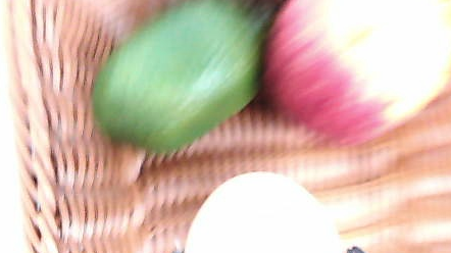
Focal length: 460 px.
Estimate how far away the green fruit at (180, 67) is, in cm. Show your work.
Actual size ≈ 5.1 cm
Opposite edges: (150, 22), (218, 123)
Size in pixels = √((218 − 150)² + (123 − 22)²) = 122 px
Distance = focal length × actual size / size in pixels = 460 × 5.1 / 122 = 19.2 cm
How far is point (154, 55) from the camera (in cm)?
18.4
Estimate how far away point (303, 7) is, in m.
0.180
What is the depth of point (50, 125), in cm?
18.6
